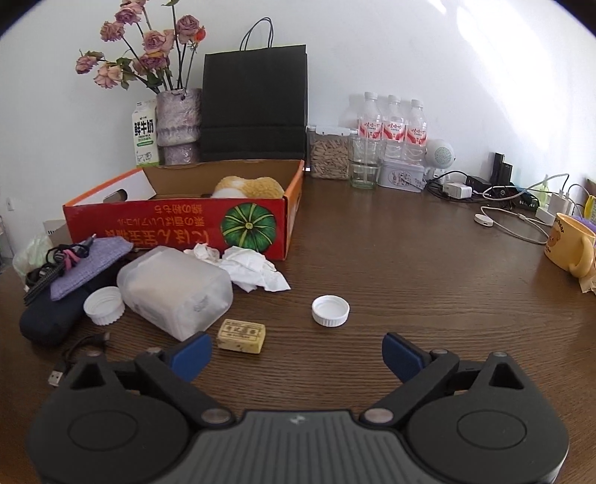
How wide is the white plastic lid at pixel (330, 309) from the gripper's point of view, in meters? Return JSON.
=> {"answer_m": 0.030}
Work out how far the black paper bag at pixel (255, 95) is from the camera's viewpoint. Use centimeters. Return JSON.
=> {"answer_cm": 54.0}
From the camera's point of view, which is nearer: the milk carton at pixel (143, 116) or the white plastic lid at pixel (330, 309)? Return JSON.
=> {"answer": "white plastic lid"}
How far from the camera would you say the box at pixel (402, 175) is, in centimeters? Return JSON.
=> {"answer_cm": 57.4}
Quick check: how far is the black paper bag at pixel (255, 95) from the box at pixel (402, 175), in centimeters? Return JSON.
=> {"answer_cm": 38.4}
